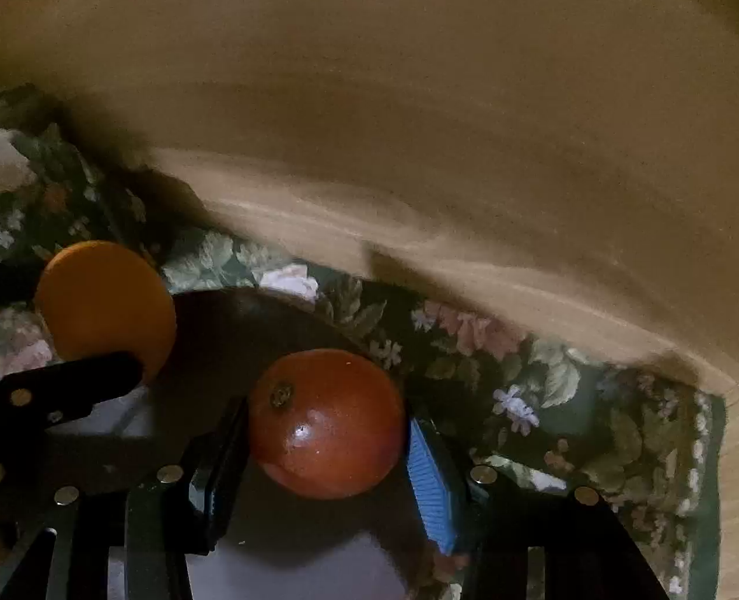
The spot at 476,412 is further than the spot at 401,400 by how much? A rough figure will do.

Around 6 cm, I think.

Depth estimate for the spot at 283,131, please. A rough figure will do.

It's roughly 16 cm from the lens.

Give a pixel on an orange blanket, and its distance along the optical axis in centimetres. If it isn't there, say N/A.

N/A

Which is the more faraway one, the dark red-orange fruit or the spot at 540,381? If it isn't there, say N/A.

The spot at 540,381, it's more distant.

